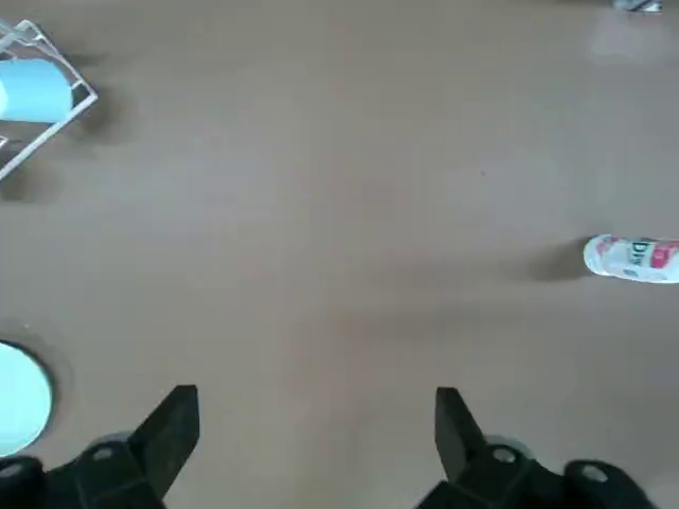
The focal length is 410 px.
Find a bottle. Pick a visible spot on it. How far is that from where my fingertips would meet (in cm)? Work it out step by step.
Where the fingertips would meet: pixel (319, 393), depth ≈ 15.6 cm
Bottle: pixel (636, 258), depth ≈ 57.0 cm
Ahead = object depth - fingertip depth = 57.0 - 15.6 = 41.4 cm
Right of the fingertips ≈ 42.0 cm
Down from the fingertips ≈ -5.4 cm
Distance = √(ahead² + right² + down²) = √(41.4² + 42.0² + (-5.4)²) = 59.2 cm
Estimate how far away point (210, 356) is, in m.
0.66
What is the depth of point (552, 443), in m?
0.71
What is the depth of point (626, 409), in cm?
71.3
